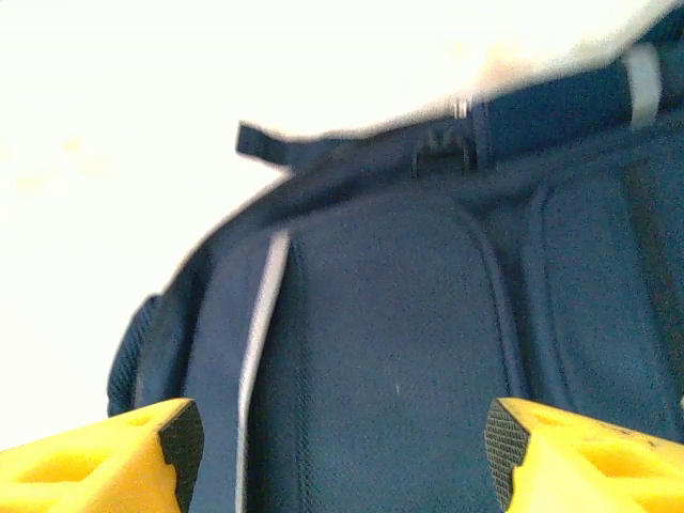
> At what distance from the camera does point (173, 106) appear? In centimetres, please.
Close to 38.2 centimetres.
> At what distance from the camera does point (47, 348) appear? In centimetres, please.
Close to 39.4 centimetres.
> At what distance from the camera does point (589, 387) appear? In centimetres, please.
Close to 16.2 centimetres.
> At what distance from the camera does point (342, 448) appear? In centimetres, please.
Close to 18.4 centimetres.
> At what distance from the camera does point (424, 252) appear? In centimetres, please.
Close to 18.9 centimetres.
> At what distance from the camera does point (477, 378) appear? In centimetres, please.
Close to 17.7 centimetres.
